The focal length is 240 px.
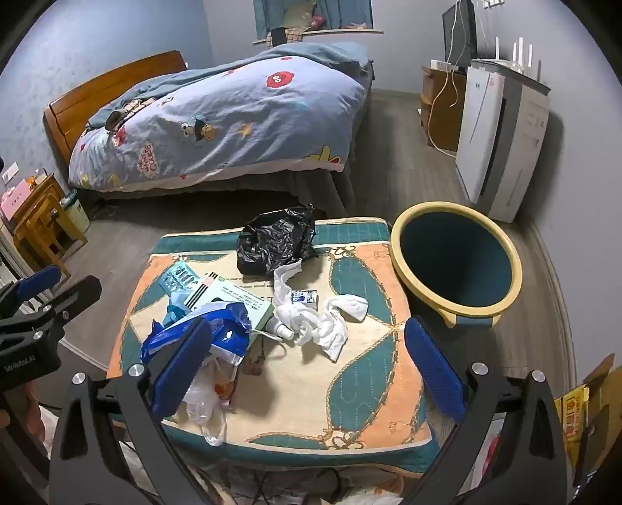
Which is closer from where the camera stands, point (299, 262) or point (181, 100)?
point (299, 262)

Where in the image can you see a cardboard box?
(587, 412)

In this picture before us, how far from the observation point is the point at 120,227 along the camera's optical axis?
1011 millimetres

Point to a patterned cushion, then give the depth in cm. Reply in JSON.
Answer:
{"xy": [349, 388], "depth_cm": 25.9}

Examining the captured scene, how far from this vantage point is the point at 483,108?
1.788 ft

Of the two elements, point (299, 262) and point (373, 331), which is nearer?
point (373, 331)

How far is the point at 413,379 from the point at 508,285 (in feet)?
0.793

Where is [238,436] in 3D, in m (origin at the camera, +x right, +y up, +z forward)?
(-0.085, -0.224, 0.223)

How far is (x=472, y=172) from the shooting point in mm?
728

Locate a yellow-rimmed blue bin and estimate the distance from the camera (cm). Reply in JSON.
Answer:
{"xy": [455, 260], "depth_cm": 47.6}

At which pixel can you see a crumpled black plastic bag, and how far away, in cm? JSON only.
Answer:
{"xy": [276, 241], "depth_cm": 37.9}

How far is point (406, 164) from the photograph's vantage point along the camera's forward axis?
41.60 inches

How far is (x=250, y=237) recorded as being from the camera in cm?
39.6

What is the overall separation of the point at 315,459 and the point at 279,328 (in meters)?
0.181

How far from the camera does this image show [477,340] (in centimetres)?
46.9

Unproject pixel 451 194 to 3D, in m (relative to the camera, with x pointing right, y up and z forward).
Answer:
(0.618, 0.260, 0.870)

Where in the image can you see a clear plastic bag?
(204, 404)

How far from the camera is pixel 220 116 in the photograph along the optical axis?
575 millimetres

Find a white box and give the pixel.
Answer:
(237, 299)

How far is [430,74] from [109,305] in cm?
189.1

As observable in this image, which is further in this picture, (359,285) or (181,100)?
(181,100)

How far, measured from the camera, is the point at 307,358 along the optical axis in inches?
11.58

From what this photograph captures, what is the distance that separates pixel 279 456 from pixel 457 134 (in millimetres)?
1541
